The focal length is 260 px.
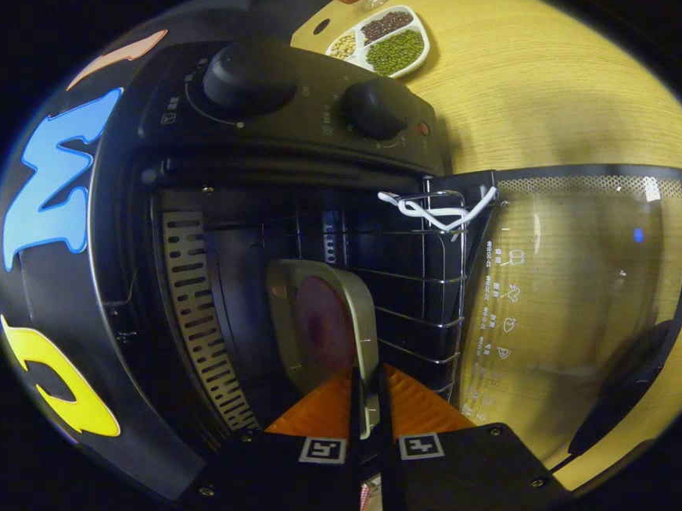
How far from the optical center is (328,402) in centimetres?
9.3

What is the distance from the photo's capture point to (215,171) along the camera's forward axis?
78mm

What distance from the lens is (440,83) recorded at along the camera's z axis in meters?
0.148

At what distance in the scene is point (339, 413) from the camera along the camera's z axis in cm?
8.2

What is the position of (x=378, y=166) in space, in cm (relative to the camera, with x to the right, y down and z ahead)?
(1.8, -4.9, 11.6)

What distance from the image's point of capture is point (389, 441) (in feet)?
0.196

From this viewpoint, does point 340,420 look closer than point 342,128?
Yes

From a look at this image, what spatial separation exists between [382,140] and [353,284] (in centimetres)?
8.6

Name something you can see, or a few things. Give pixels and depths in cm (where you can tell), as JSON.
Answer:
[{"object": "cream plate", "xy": [358, 323]}, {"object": "wire rack", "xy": [404, 292]}, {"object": "electric oven", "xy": [296, 121], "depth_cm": 8.5}]

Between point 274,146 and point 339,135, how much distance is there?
0.031 m

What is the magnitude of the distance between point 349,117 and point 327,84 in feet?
0.074

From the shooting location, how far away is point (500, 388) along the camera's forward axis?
0.137 m

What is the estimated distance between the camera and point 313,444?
0.055 meters

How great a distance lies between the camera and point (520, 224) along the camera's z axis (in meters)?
0.122

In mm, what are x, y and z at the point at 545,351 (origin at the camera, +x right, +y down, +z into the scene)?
(130, 69, 110)

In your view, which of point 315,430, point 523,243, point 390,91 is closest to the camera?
point 315,430

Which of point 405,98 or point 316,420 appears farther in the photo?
point 405,98

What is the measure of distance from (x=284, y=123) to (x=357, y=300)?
0.324 ft
